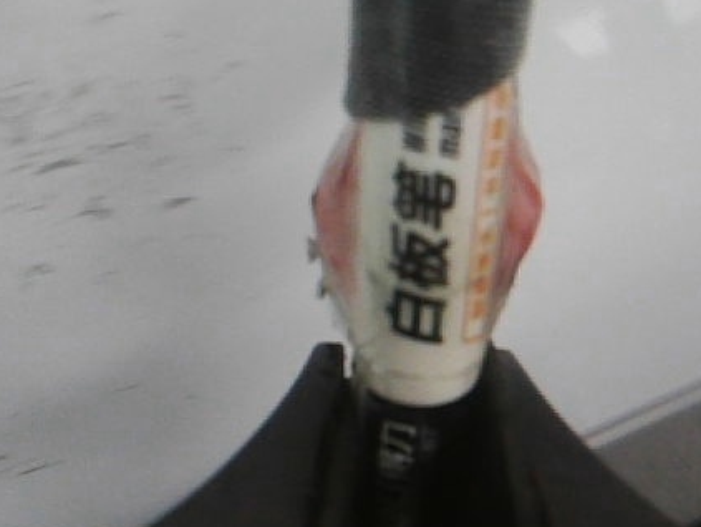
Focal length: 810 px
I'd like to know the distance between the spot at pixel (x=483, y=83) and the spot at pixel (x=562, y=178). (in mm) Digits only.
174

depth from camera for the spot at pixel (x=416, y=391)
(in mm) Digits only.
99

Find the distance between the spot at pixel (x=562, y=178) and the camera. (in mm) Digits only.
242

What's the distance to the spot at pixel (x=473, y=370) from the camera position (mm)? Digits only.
101

